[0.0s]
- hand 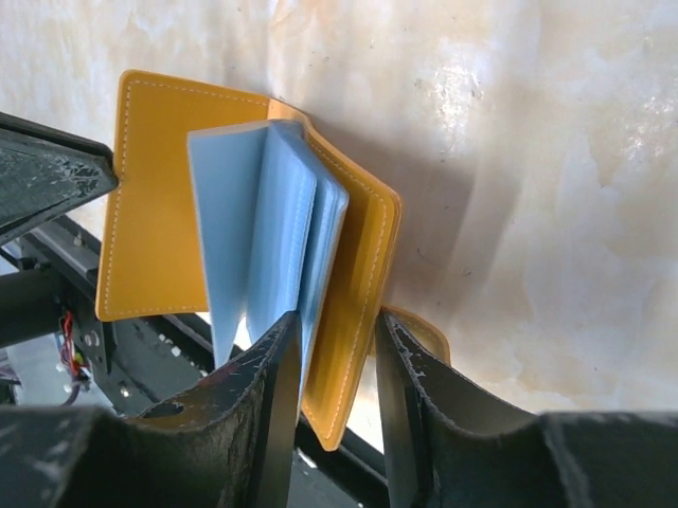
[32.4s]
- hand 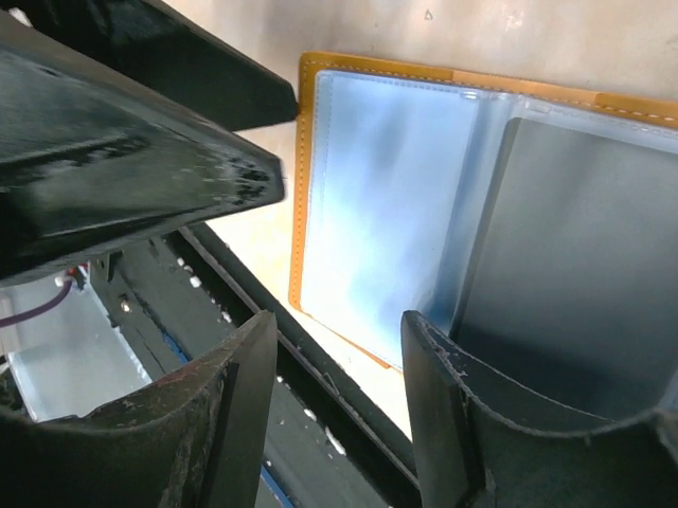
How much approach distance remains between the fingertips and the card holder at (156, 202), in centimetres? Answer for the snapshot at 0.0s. Approx. 5.1 cm
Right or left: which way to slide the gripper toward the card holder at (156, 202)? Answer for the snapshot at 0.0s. Left
